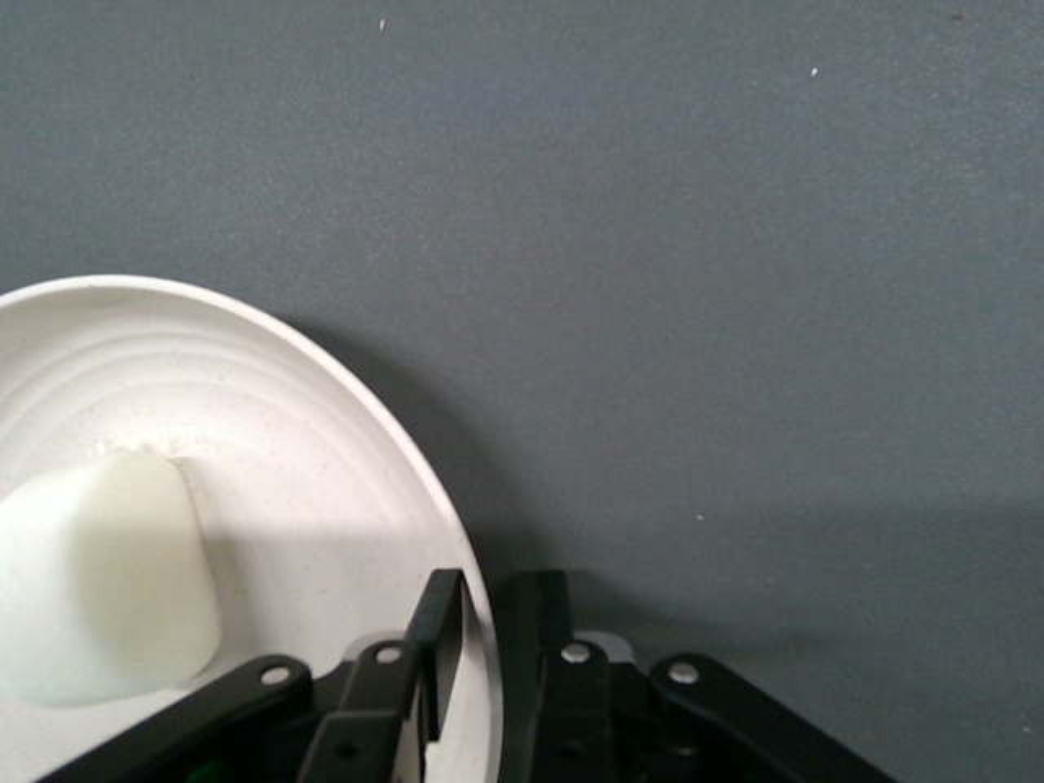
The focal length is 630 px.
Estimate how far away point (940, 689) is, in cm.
15.1
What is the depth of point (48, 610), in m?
0.128
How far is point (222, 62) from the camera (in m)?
0.174
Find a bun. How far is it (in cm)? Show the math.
Pixel: (101, 579)
Edges: (74, 468), (120, 698)
Size in the image = √((120 - 74)² + (698 - 468)²) = 235 px
True size ≈ 5.3 cm
Depth = focal length × true size / size in the image = 630 × 5.3 / 235 = 14.2 cm
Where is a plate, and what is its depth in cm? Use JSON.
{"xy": [310, 441], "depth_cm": 16.7}
